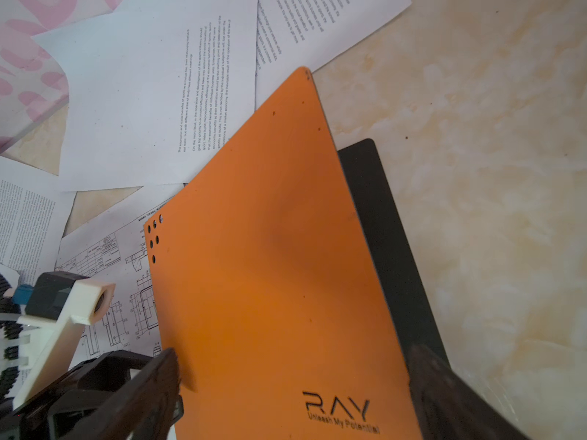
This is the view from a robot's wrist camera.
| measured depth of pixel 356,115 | 22.5 cm |
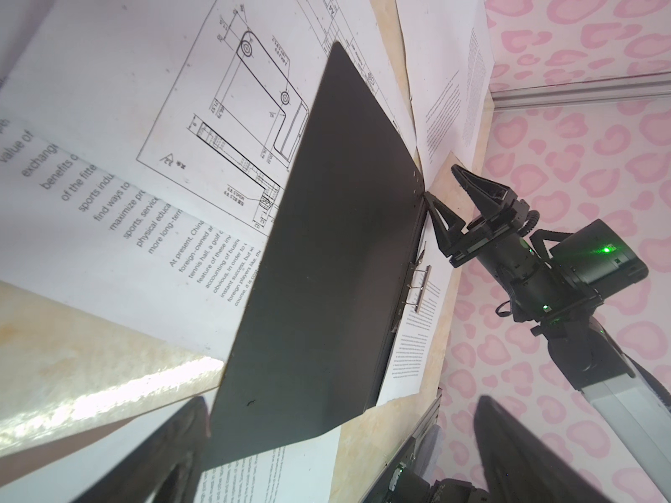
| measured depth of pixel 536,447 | 6.8 cm |
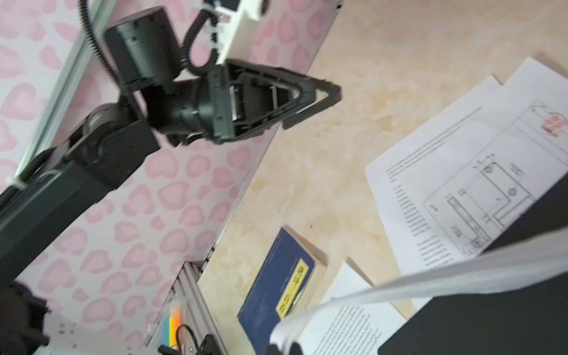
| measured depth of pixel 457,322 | 38.2 cm |
